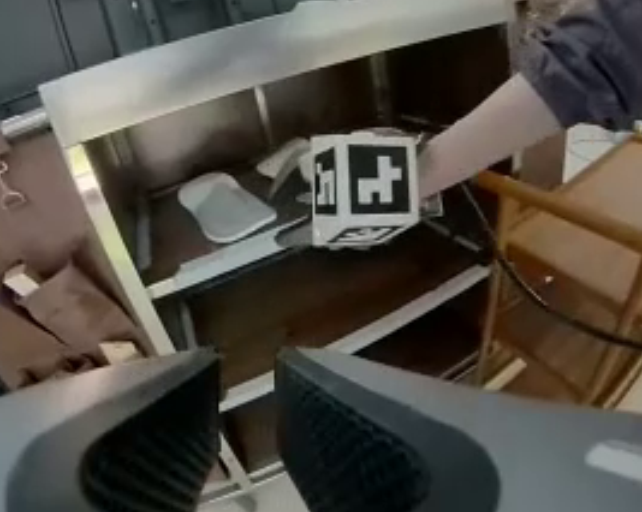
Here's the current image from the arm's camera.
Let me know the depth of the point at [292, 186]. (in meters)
0.667 m
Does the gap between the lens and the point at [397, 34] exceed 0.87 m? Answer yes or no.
no
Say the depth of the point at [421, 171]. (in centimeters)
32.8 cm
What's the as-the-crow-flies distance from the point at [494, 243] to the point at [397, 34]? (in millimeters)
377 mm
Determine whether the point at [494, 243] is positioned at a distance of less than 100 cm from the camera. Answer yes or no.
yes
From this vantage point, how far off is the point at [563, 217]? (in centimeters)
47.0 cm
